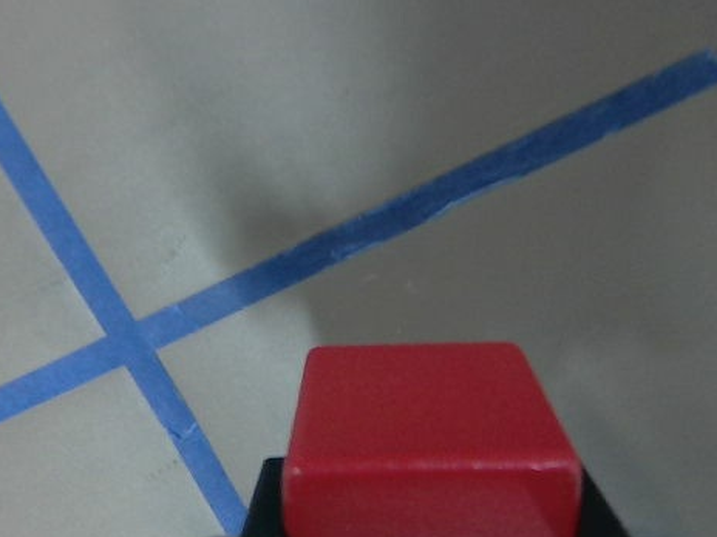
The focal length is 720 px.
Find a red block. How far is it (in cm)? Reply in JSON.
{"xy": [431, 469], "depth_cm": 11.8}
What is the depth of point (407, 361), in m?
0.15
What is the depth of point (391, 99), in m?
0.18
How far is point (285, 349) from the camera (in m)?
0.20
